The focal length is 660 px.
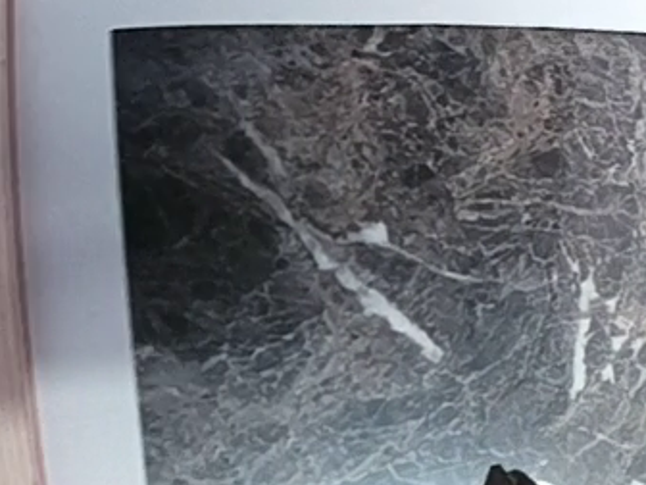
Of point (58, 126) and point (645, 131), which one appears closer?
point (58, 126)

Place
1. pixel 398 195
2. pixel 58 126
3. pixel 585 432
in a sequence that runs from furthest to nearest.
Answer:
pixel 585 432 → pixel 398 195 → pixel 58 126

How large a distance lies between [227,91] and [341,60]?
1.34 inches

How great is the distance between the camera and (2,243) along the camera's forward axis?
153 millimetres

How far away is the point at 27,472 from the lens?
6.07 inches

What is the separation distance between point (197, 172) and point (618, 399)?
16.0 centimetres

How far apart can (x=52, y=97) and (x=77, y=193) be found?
0.086 feet

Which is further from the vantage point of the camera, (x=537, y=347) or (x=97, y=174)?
(x=537, y=347)

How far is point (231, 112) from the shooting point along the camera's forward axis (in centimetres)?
17.1

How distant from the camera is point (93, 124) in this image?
16.1cm

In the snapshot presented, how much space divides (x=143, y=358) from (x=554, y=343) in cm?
12.5

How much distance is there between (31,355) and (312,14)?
120mm

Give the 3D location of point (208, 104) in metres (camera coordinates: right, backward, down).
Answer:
(-0.030, -0.169, -0.036)

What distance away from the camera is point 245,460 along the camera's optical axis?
0.564ft

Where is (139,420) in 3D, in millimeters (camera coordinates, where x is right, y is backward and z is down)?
(-46, -164, 47)

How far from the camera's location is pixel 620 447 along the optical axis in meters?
0.21

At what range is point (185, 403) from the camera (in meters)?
0.17

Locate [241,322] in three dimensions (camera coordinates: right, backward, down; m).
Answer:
(-0.021, -0.172, 0.021)

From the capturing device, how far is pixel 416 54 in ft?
0.62

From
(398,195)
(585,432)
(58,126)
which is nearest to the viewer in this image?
(58,126)

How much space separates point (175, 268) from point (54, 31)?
0.231ft

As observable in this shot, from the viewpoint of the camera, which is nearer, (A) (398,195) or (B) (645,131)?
(A) (398,195)

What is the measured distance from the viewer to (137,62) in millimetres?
164
